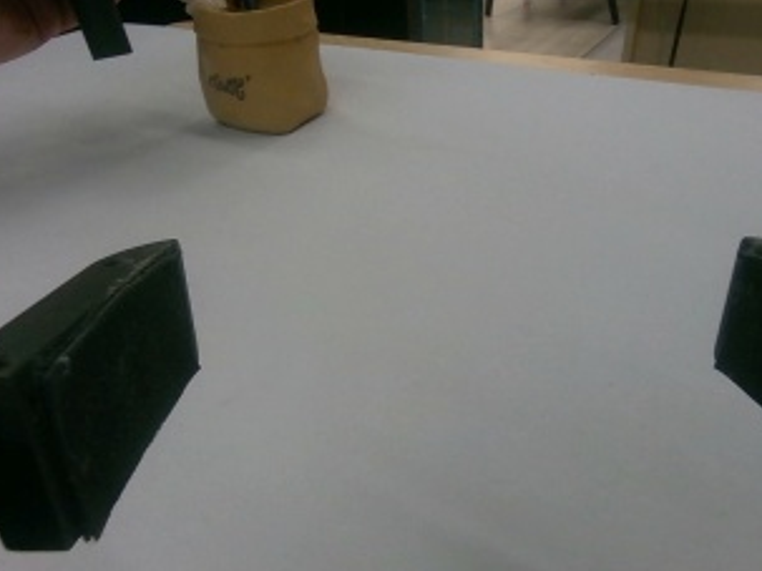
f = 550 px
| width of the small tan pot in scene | 79 millimeters |
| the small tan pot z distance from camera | 331 millimeters |
